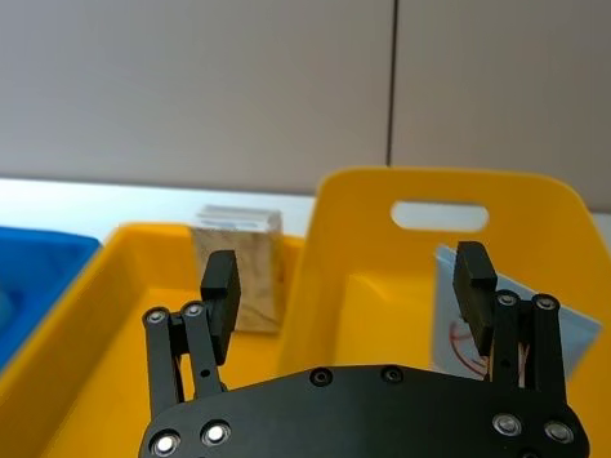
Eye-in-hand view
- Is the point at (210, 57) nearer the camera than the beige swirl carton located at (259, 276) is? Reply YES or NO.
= NO
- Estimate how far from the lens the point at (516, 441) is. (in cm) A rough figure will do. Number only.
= 10
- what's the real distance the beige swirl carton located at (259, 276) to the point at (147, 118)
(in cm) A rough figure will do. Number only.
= 28
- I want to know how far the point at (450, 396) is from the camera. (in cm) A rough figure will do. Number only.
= 11
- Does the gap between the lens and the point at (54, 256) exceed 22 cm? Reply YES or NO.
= YES
